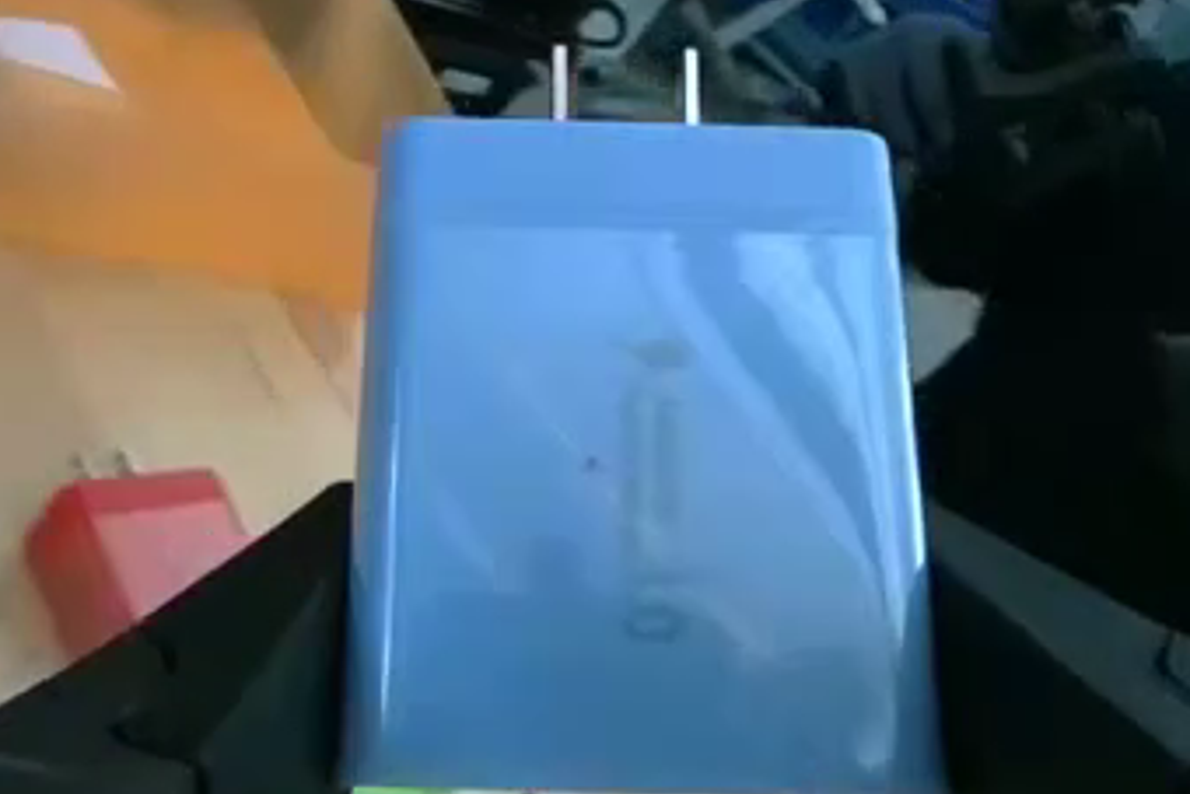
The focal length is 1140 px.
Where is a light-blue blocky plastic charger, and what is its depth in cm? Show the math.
Location: (645, 564)
Edges: (642, 789), (661, 124)
Span in the image = sqrt((661 - 642)^2 + (789 - 124)^2) = 665 px
Actual span: about 5.3 cm
Distance = focal length * actual span / span in the image = 1140 * 5.3 / 665 = 9.1 cm
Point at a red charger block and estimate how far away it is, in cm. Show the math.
Location: (131, 536)
Edges: (40, 588), (222, 491)
Span in the image = sqrt((222 - 40)^2 + (588 - 491)^2) = 206 px
Actual span: about 4.9 cm
Distance = focal length * actual span / span in the image = 1140 * 4.9 / 206 = 27.1 cm
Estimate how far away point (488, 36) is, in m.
0.717
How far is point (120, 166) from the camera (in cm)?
34.0
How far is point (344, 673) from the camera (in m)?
0.087
